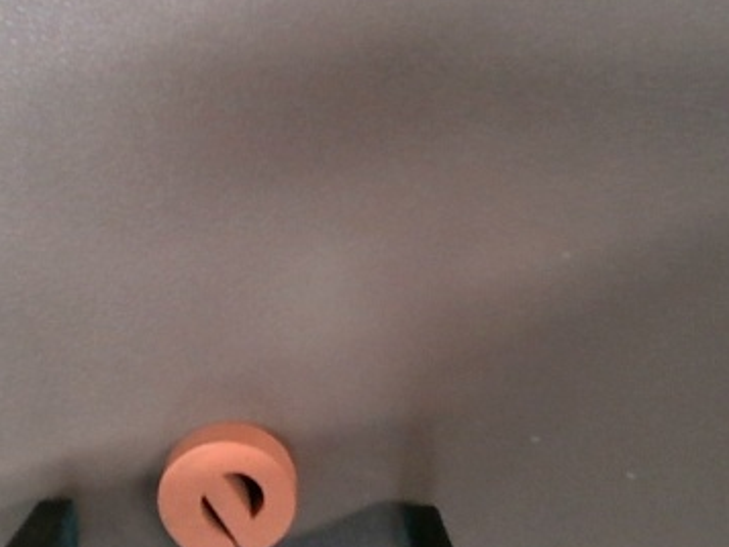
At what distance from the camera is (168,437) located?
5.82 inches

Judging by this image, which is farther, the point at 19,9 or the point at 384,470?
the point at 384,470

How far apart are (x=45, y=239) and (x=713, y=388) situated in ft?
0.41

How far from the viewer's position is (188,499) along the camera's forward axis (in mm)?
145

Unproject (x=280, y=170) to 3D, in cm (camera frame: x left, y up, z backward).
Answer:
(1.5, 1.8, -13.5)

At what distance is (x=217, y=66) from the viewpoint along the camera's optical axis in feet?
0.42

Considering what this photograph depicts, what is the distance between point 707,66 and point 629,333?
0.05 meters

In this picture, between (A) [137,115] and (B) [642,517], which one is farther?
(B) [642,517]

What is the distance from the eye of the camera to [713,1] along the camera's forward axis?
0.435ft

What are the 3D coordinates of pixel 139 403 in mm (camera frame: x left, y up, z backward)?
(42, -24, -145)

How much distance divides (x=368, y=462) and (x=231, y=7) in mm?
87

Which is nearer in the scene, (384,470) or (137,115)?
(137,115)

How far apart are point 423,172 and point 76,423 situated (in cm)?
7.9

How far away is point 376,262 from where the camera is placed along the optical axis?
0.14 meters

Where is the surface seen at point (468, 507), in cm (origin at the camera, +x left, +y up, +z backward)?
(-2.0, -4.6, -15.8)

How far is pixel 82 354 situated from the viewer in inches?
5.56

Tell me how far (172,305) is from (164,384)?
16 millimetres

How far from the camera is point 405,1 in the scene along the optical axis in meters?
0.13

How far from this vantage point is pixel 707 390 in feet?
0.51

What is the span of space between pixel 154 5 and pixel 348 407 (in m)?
0.08

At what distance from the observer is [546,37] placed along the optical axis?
0.13m
